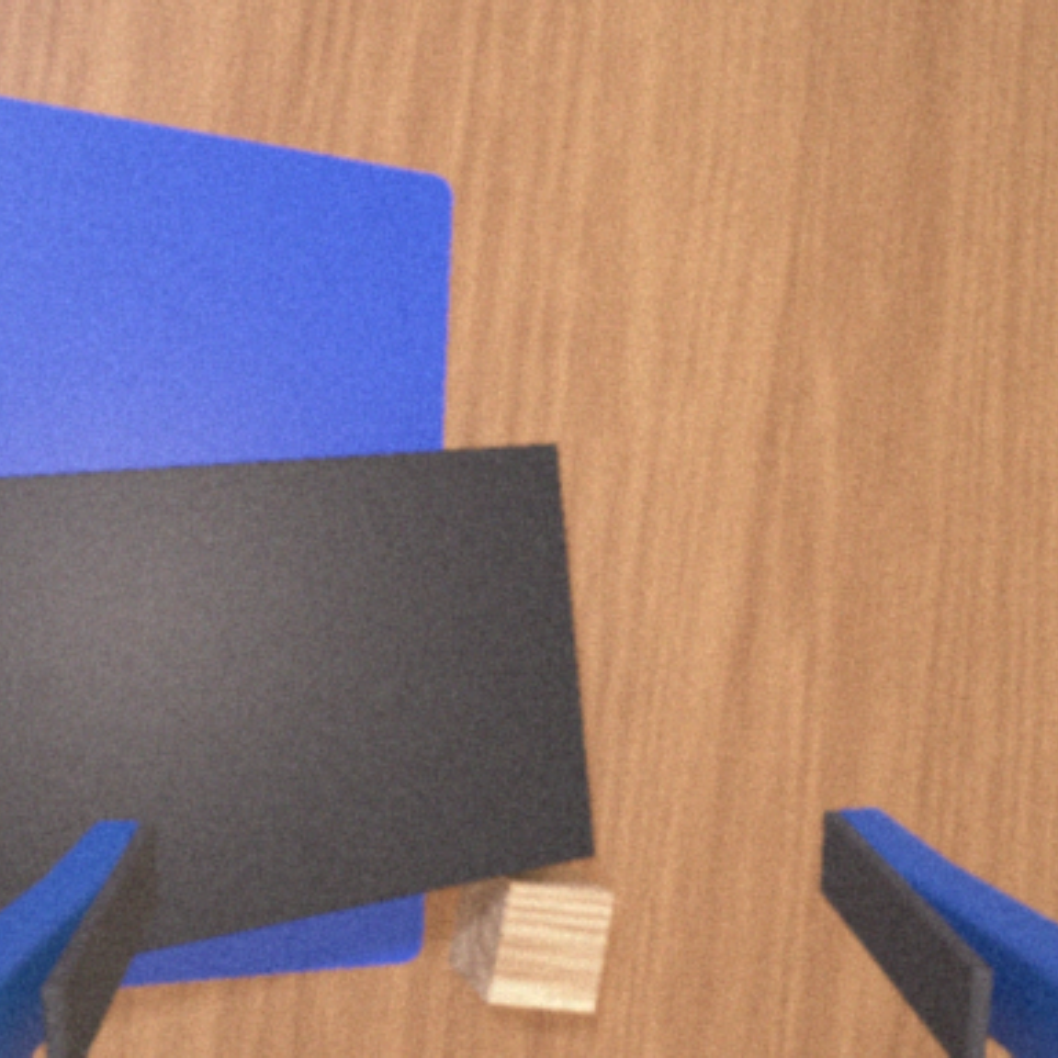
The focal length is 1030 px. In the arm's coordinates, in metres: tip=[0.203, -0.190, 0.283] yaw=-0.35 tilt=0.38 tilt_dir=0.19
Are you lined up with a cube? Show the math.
Cube: at (533, 938)
Spot straight below the gripper: (247, 694)
Error right in the picture ≈ 0.105 m
Error up in the picture ≈ -0.096 m
Picture right, in the arm's axes = (cos(yaw), sin(yaw)) = (cos(-0.35), sin(-0.35)) = (0.939, -0.343)
Picture up, in the arm's axes = (-sin(yaw), cos(yaw)) = (0.343, 0.939)
Move = error right × picture right + error up × picture up = 0.105 × (0.939, -0.343) + (-0.096) × (0.343, 0.939) = (0.066, -0.126) m
Target = tip + move = (0.203, -0.190) + (0.066, -0.126) = (0.269, -0.316) m
Length of the move = √(0.066² + (-0.126)²) = 0.142 m
Lined up (within 0.02 m)? 0.142 ≥ 0.02, so no
